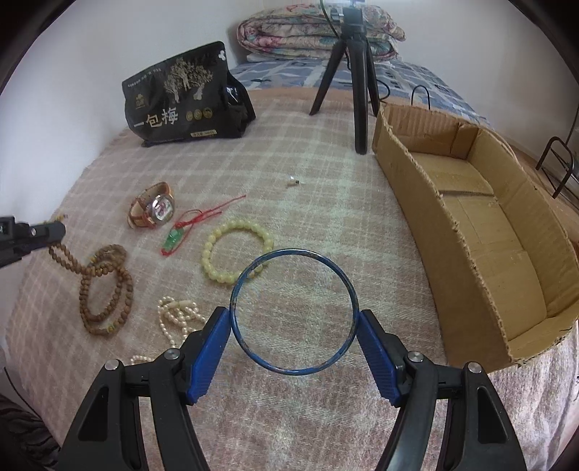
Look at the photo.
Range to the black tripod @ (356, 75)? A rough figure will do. The camera is 20 cm from the black tripod @ (356, 75).
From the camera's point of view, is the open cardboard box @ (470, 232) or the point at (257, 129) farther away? The point at (257, 129) is further away.
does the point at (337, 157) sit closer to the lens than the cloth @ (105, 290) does No
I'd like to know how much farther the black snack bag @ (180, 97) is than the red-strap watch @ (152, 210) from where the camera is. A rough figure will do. 5 cm behind.
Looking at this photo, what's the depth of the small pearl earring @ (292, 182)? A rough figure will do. Roughly 22 cm from the viewpoint.
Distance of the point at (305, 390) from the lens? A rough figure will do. It's 12 cm away.
